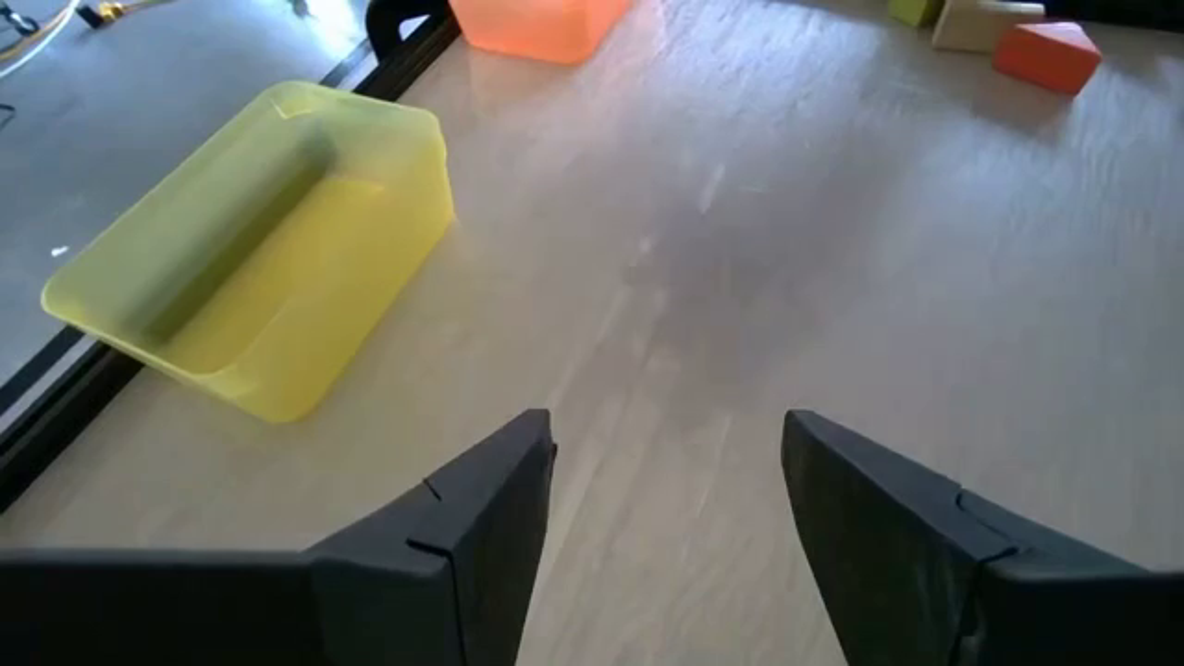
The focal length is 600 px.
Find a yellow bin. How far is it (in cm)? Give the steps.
Location: (235, 283)
Endpoints: (178, 168), (379, 316)
Size in pixels = √((379 - 178)² + (316 - 168)²) = 250 px
Real size ≈ 13.6 cm
Distance = focal length × real size / size in pixels = 600 × 13.6 / 250 = 32.6 cm
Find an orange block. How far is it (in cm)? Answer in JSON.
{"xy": [1046, 52], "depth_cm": 38.9}
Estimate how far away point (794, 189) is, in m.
0.371
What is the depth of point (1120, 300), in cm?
31.0
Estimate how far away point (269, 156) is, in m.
0.370
